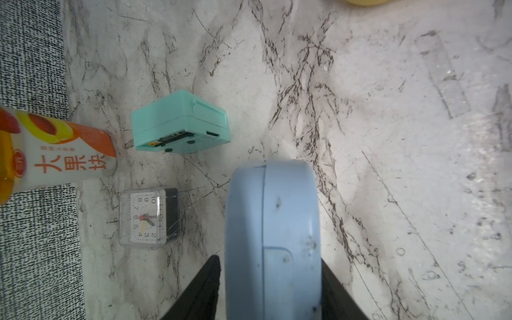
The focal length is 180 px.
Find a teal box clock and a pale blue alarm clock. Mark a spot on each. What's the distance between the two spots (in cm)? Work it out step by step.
Teal box clock: at (180, 124), depth ≈ 12.1 cm
Pale blue alarm clock: at (273, 235), depth ≈ 6.5 cm
Offset across the image ≈ 7.7 cm
Depth offset = 12.1 − 6.5 = 5.6 cm
Straight-line distance = √(offset across the image² + depth offset²) = √(7.7² + 5.6²) = 9.5 cm
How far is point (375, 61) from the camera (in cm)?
13.1
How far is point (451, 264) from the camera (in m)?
0.121
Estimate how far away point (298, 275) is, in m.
0.064
